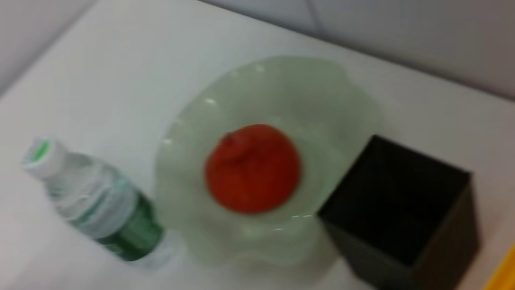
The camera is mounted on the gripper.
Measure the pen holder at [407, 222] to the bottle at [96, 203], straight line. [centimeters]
Roughly 25.3cm.
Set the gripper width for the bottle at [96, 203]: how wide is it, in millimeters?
roughly 60mm
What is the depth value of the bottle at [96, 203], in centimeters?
It's about 44.6cm away.
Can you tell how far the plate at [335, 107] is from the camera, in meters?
0.505m from the camera.
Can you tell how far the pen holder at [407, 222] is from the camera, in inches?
Depth: 17.5in.
